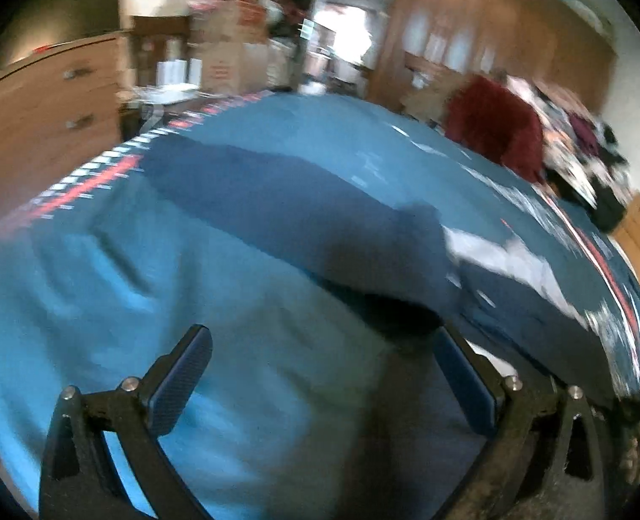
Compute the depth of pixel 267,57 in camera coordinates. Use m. 1.247m
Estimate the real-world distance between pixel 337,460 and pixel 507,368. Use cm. 20.0cm
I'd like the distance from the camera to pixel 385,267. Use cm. 24.5cm
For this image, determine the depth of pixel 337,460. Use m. 0.128m
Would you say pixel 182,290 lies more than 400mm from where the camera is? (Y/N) N
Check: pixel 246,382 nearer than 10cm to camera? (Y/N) N
